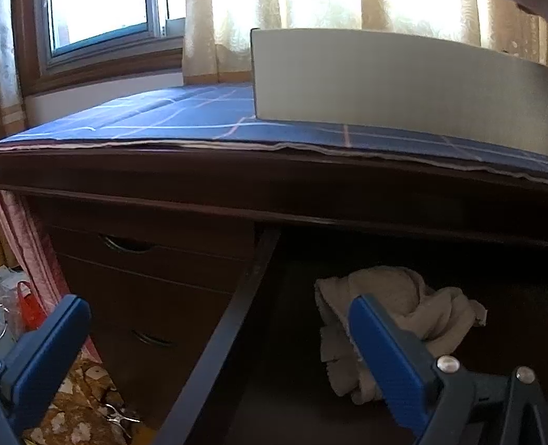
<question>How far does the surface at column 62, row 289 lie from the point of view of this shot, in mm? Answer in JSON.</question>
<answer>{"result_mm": 434}</answer>
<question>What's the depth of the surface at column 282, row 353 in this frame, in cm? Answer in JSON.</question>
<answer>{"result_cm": 21.8}</answer>
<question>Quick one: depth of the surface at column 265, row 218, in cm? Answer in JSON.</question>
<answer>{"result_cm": 22.9}</answer>
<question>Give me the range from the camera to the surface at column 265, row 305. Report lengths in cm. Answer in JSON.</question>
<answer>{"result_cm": 21.4}</answer>
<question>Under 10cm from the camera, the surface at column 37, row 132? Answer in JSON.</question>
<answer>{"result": false}</answer>
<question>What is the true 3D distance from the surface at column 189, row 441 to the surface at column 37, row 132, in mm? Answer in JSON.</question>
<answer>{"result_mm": 374}</answer>
